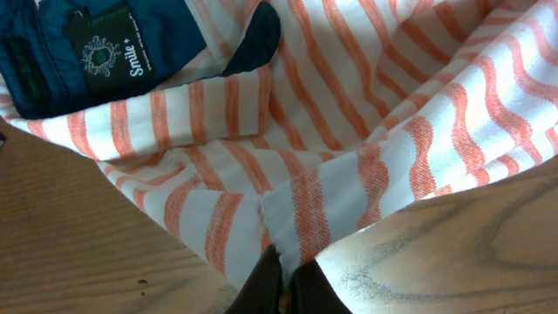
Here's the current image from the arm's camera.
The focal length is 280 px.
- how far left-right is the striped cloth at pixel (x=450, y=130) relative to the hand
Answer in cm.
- 9 cm right
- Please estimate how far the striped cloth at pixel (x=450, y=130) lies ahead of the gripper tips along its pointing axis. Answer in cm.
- 7 cm
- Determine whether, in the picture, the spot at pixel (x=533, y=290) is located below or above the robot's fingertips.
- below
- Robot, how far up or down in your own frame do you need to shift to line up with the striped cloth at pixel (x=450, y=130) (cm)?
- 2 cm up
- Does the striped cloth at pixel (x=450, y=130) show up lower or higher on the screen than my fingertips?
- higher
